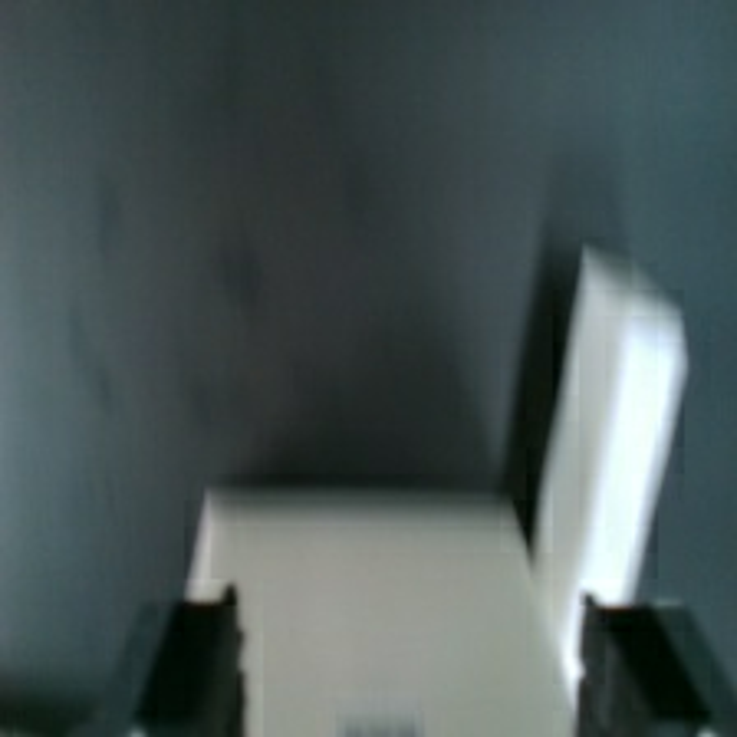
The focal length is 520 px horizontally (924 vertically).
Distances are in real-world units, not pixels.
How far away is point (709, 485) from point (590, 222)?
0.285ft

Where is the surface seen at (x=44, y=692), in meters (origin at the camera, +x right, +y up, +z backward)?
(-0.131, -0.074, -0.207)

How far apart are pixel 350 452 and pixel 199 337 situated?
0.059 m

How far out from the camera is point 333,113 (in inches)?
6.75

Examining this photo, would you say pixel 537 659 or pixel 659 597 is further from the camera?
pixel 659 597

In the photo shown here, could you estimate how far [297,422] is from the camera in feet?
0.630

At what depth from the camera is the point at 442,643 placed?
16.6 cm

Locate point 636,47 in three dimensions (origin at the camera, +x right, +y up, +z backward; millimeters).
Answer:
(88, 60, -175)

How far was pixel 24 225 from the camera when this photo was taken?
6.70 inches

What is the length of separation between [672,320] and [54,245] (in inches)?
8.66

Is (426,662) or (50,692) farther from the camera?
(50,692)

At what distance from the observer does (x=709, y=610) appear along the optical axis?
227 mm

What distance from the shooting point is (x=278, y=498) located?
0.648 ft

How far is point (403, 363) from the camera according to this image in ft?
0.626

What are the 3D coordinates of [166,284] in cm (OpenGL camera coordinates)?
(-7.1, 1.5, -17.8)

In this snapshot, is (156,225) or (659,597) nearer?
(156,225)

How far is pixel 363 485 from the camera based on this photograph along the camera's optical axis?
0.199 metres

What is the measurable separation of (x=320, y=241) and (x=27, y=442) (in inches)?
4.41

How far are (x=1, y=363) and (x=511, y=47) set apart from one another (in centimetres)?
18.3

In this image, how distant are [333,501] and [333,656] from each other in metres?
0.046

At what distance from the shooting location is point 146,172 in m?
0.170
